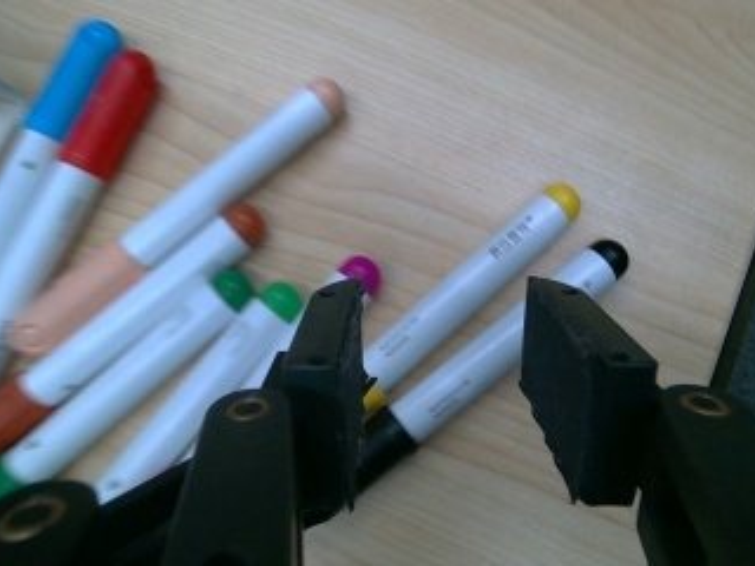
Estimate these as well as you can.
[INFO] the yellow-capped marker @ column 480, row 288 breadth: 1.4 centimetres
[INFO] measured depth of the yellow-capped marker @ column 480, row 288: 16.7 centimetres
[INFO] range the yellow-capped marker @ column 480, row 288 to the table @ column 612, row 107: 8.4 centimetres
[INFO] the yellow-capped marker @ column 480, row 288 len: 9.1 centimetres
